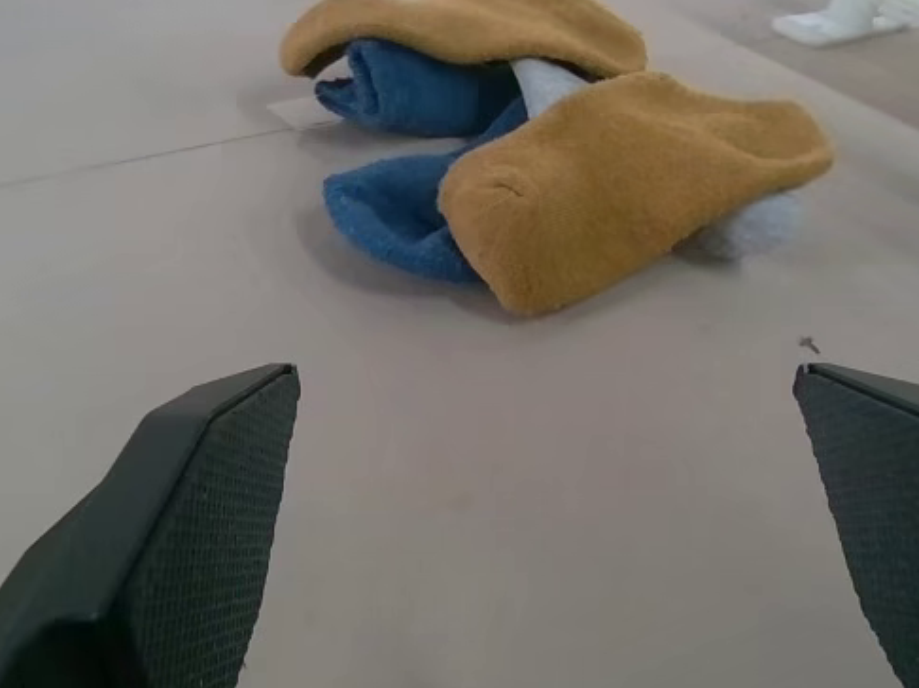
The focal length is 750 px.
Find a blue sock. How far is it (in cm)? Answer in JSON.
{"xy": [399, 89], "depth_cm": 31.1}
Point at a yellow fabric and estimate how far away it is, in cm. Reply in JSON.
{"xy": [556, 210], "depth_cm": 24.6}
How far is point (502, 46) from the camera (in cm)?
32.0
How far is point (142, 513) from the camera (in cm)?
6.3
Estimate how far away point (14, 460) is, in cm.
17.6
